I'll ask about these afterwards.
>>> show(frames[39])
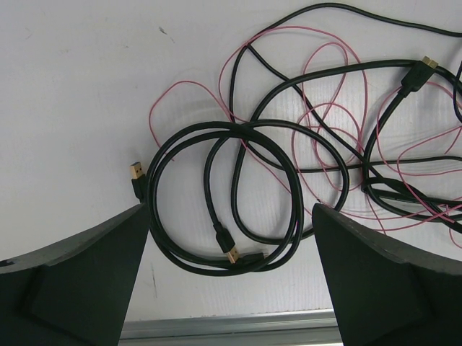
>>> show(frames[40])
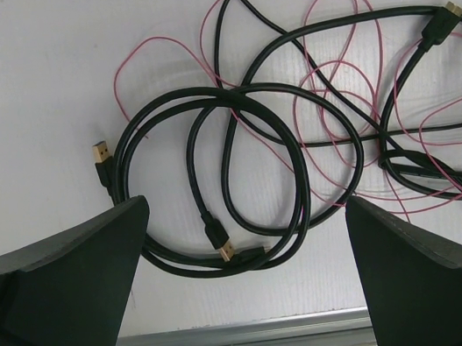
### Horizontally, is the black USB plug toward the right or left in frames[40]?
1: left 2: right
2

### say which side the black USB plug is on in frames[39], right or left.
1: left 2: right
2

